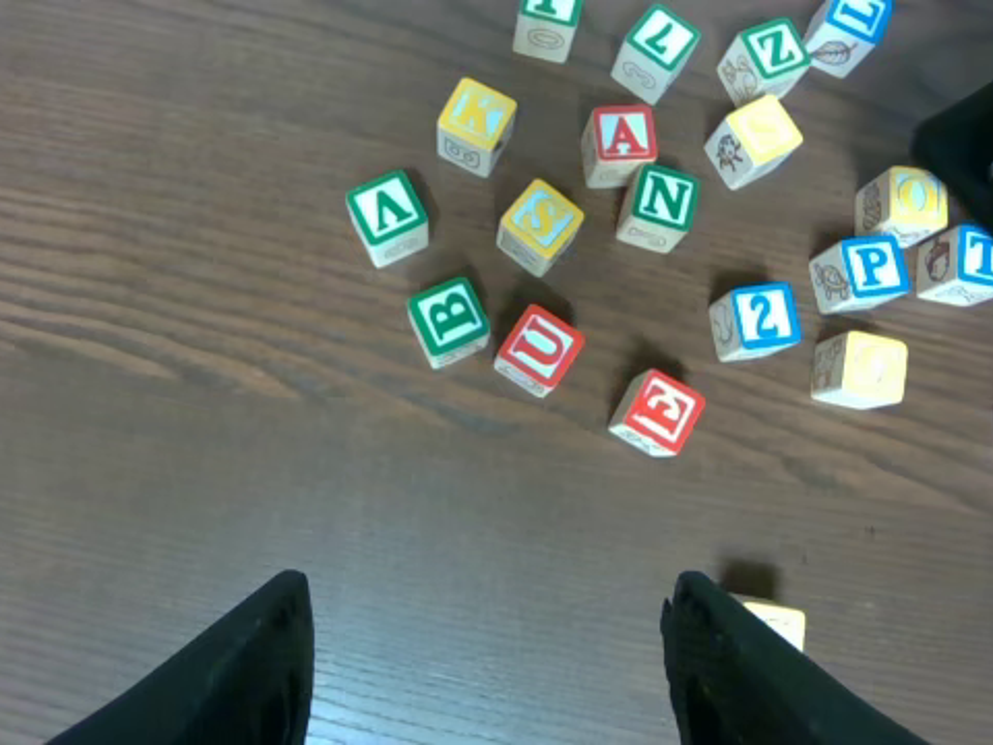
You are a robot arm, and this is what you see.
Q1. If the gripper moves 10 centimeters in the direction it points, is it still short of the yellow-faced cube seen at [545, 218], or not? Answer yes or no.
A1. Yes.

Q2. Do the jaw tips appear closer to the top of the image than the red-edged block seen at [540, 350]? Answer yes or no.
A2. No.

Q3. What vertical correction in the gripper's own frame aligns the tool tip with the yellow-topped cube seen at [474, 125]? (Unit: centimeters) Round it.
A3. Up 4 centimeters.

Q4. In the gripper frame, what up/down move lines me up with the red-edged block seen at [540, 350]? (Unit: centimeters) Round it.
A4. Down 5 centimeters.

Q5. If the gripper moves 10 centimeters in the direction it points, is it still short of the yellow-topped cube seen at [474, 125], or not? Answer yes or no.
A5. Yes.

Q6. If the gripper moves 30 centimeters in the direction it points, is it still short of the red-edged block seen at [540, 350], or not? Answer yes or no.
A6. No.

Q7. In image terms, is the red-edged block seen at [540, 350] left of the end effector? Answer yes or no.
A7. No.

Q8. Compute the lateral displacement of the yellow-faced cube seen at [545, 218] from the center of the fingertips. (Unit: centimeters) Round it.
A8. Right 3 centimeters.

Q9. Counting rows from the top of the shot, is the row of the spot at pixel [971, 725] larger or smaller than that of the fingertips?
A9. Larger.

